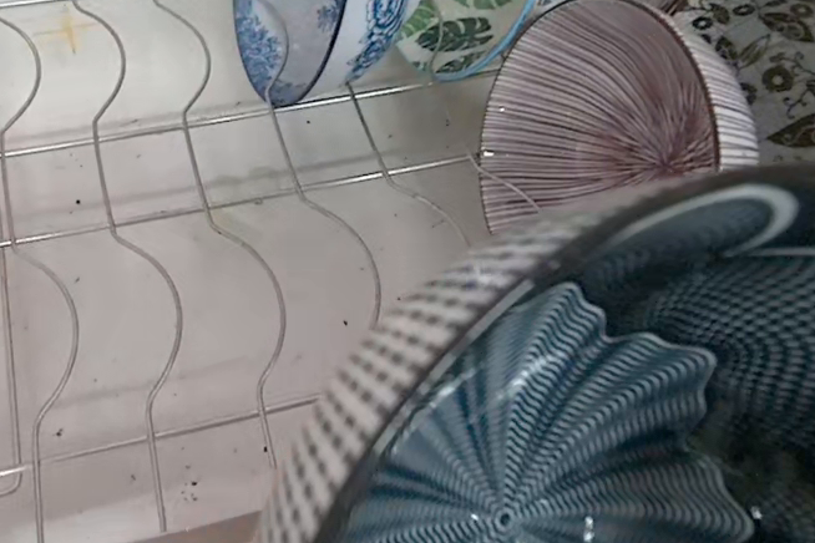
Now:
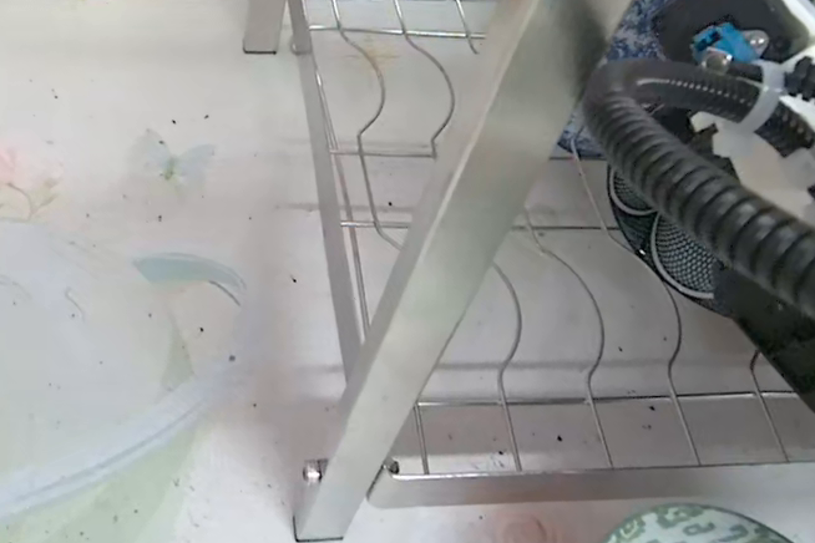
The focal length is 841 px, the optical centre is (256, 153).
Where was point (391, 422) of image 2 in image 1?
out of view
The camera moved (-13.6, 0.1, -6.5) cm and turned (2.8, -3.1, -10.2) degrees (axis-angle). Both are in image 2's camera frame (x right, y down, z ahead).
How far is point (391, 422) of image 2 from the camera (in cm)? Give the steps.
Same point in image 1: out of view, so can't triangulate
Depth by eye ≈ 26.5 cm
